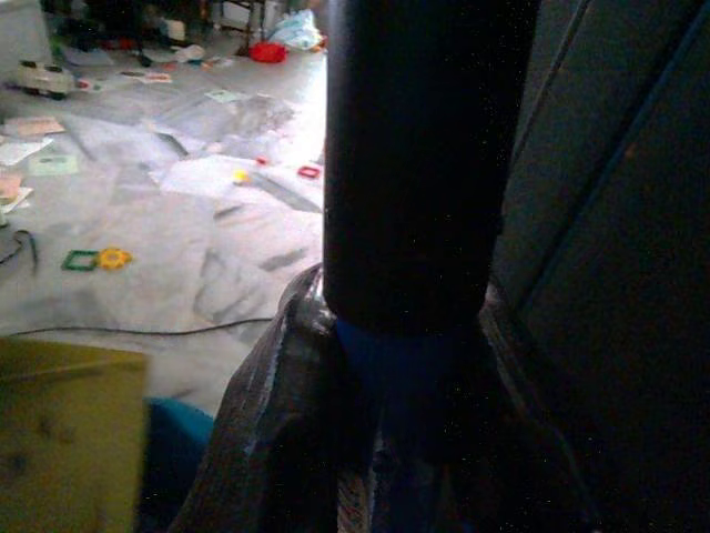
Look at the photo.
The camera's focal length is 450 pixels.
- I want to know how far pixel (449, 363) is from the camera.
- 6.6 centimeters.
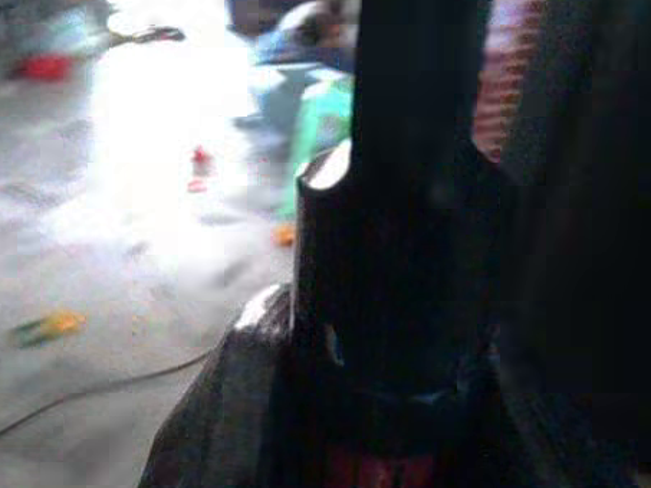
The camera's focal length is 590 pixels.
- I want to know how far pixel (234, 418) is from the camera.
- 6.3 centimeters.
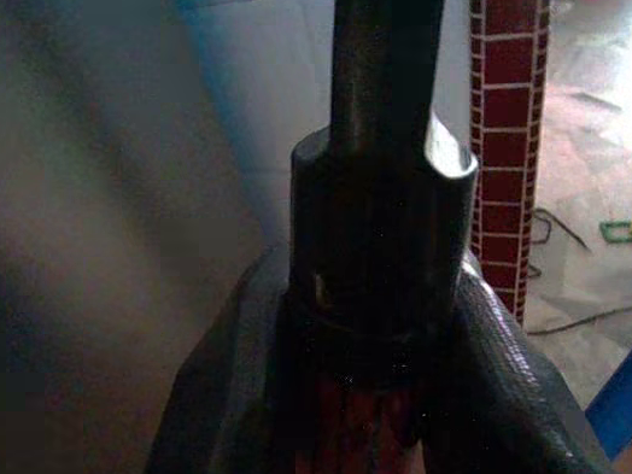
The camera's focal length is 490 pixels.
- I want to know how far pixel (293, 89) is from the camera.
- 60.0 centimeters.
